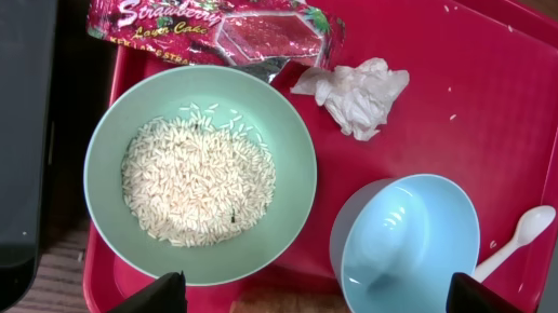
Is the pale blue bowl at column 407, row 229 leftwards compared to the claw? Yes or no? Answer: no
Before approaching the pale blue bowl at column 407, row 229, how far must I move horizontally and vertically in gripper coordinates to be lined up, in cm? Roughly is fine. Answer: 7 centimetres to the right and 10 centimetres down
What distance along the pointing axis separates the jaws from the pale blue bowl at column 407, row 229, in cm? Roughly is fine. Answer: around 17 centimetres
